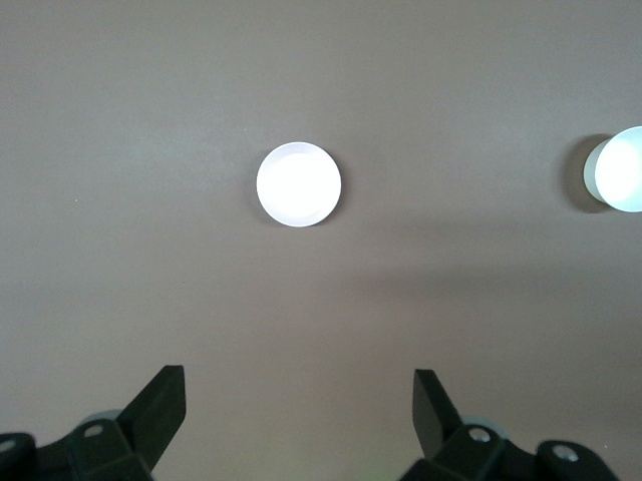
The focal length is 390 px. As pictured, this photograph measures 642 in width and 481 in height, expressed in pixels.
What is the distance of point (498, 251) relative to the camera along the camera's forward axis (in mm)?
608

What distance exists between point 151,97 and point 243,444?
585 millimetres

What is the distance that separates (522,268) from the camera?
2.005ft

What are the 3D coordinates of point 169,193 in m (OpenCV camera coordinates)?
(-0.241, -0.079, 0.603)

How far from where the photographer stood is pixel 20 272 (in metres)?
0.625

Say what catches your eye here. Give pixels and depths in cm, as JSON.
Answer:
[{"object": "pink bowl", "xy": [298, 185], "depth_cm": 58.6}, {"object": "white bowl", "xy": [620, 170], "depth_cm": 56.8}]

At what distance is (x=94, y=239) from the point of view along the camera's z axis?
2.017 feet

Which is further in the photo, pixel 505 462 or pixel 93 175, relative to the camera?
pixel 93 175

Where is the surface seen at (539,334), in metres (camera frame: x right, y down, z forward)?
(0.349, 0.145, 0.626)

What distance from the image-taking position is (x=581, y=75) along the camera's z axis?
1.857ft

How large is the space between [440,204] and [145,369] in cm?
55.2

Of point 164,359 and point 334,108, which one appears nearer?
point 334,108

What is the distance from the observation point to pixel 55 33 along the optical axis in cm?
56.8

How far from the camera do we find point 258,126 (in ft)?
1.924

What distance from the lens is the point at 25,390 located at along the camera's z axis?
65.6 cm

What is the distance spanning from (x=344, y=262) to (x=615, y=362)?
1.554 feet

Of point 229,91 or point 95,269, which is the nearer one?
point 229,91

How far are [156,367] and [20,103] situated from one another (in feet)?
1.510
